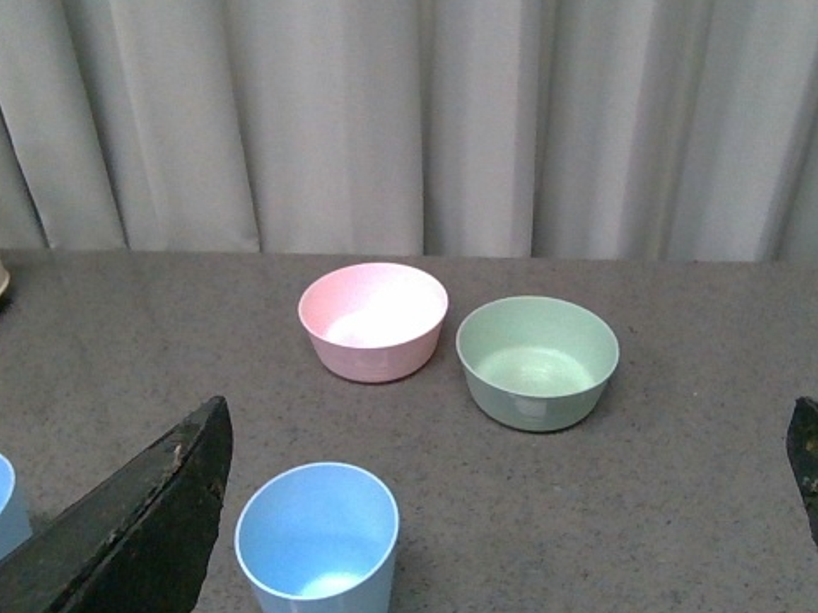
- end effector approach distance the cup at (315, 535) (inches): 6.7
- finger alignment to the cup at (315, 535) (inches; count right and up as positive): [-3.0, -9.6]
